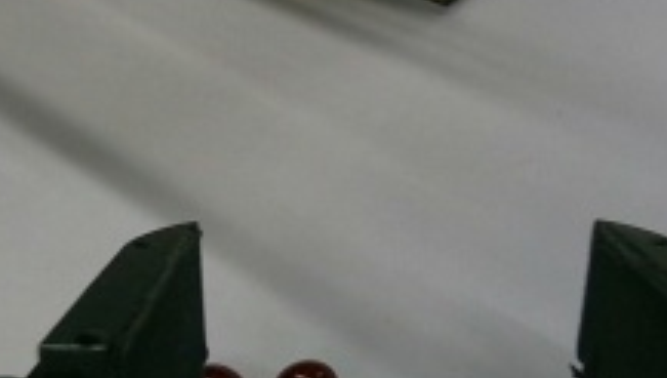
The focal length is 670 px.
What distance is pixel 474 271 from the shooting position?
0.135m

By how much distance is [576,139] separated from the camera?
0.151 meters

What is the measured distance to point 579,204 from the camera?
5.58 inches

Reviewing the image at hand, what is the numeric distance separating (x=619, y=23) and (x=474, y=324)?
0.093 meters

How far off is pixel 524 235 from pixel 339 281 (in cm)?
4.0

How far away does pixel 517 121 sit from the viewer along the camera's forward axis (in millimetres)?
156

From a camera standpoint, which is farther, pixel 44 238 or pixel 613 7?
pixel 613 7

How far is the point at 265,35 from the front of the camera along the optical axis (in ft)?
0.602

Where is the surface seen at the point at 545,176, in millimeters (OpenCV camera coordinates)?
(47, -3, 147)

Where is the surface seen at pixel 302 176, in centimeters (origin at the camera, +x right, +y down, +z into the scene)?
(-0.7, -0.3, 15.4)

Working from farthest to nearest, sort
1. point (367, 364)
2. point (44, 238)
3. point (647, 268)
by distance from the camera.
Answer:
point (44, 238)
point (367, 364)
point (647, 268)

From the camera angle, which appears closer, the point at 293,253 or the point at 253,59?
the point at 293,253

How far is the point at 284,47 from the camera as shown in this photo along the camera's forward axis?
180 millimetres

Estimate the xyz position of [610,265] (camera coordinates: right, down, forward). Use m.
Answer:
(0.036, 0.010, 0.087)

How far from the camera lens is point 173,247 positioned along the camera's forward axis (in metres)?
0.085

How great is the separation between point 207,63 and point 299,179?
4.8 centimetres

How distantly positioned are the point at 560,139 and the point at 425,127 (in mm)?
31

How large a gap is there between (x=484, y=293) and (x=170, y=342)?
0.073 meters

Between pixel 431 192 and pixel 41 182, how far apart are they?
0.093 metres

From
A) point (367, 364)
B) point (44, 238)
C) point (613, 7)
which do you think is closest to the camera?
point (367, 364)

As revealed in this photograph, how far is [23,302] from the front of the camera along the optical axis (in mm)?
143

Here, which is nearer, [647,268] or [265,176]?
[647,268]

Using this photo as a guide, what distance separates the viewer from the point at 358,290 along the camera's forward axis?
0.135m
